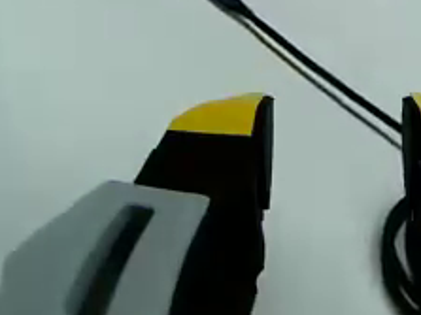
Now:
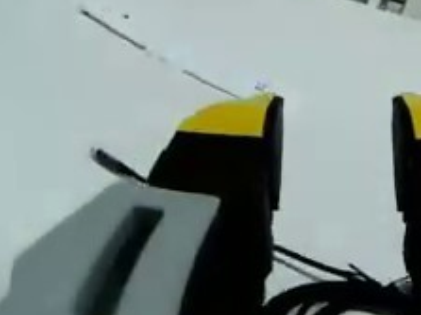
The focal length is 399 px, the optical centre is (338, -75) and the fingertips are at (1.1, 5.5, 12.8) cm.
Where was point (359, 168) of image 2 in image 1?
out of view
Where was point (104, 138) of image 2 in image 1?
out of view
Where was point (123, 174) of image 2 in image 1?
[234, 12]
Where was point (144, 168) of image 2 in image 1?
[263, 12]
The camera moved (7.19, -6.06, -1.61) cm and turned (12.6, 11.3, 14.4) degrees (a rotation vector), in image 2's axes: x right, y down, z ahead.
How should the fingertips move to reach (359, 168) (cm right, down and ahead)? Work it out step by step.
Match in image 1: out of view, so can't triangulate
Depth ≈ 31.9 cm
Right of the camera ≈ 2.0 cm
Down from the camera ≈ 22.5 cm
From the fingertips = (right, down, depth) - fingertips = (2.0, 22.5, 31.9) - (1.1, 5.5, 12.8) = (0.9, 17.0, 19.1) cm
Would closing now pinch that exact spot? no
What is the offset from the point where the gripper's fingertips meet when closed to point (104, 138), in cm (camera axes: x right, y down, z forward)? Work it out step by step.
Match in image 1: out of view, so can't triangulate
Depth ≈ 24.0 cm
Right of the camera ≈ -18.3 cm
Down from the camera ≈ 16.7 cm
From the fingertips = (right, down, depth) - fingertips = (-18.3, 16.7, 24.0) - (1.1, 5.5, 12.8) = (-19.4, 11.2, 11.2) cm
Would closing now pinch that exact spot? no
